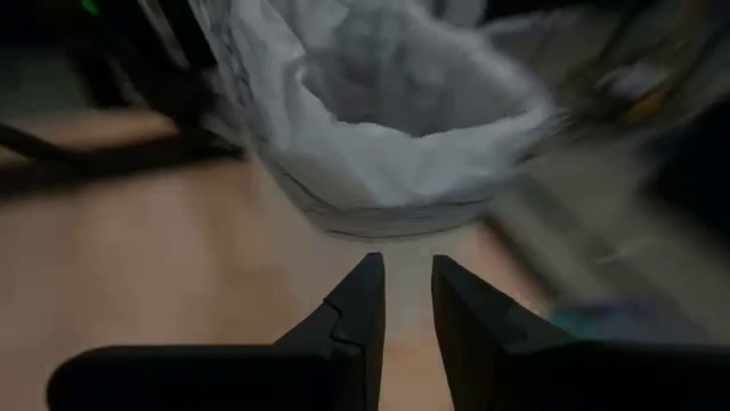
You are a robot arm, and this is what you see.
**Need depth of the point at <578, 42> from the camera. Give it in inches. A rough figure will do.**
Estimated at 117 in.

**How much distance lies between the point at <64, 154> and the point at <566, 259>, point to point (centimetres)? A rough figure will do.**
Straight line: 155 cm.

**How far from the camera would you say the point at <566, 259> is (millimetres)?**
1452 mm or so.

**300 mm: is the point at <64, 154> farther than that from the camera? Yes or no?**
yes

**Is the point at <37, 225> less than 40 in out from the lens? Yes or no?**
yes

